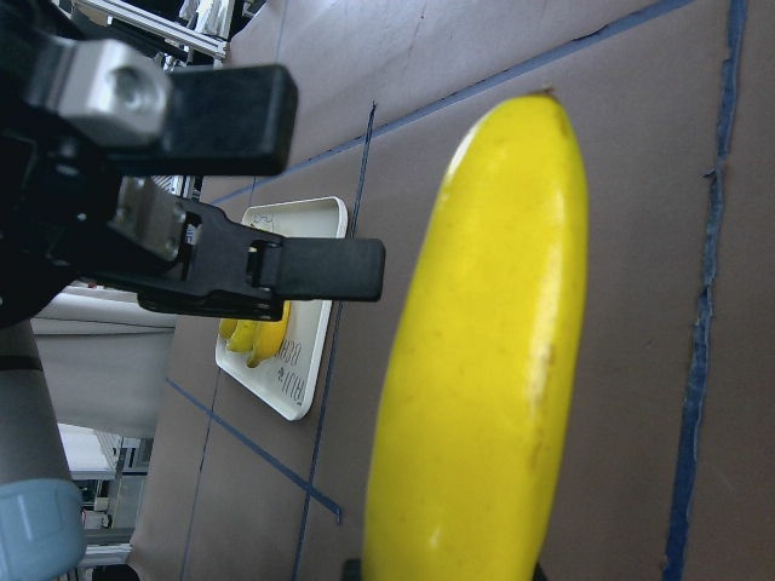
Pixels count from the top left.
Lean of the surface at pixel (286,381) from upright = 90°
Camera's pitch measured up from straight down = 58°
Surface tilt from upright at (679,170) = 90°
